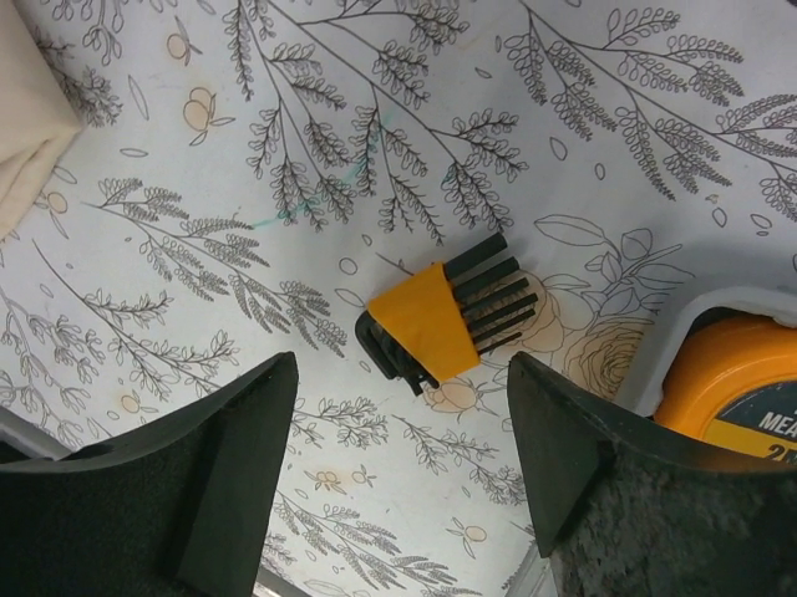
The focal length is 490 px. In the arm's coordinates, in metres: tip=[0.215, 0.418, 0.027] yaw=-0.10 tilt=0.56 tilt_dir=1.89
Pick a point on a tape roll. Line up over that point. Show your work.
Tape roll: at (731, 378)
Spot straight below the gripper: (409, 350)
Gap right in the picture ≈ 0.087 m
Gap up in the picture ≈ 0.010 m, ignoring height (the point only appears below the landing spot because of the viewpoint)
Picture right, in the arm's axes = (cos(yaw), sin(yaw)) = (cos(-0.10), sin(-0.10)) = (0.995, -0.100)
Picture up, in the arm's axes = (-sin(yaw), cos(yaw)) = (0.100, 0.995)
Move = gap right · picture right + gap up · picture up = 0.087 · (0.995, -0.100) + 0.010 · (0.100, 0.995) = (0.088, 0.001) m
Target = tip + move = (0.215, 0.418) + (0.088, 0.001) = (0.303, 0.419) m
Distance to move = √(0.088² + 0.001²) = 0.088 m
Lined up before moving (within 0.02 m)? 0.088 ≥ 0.02, so no
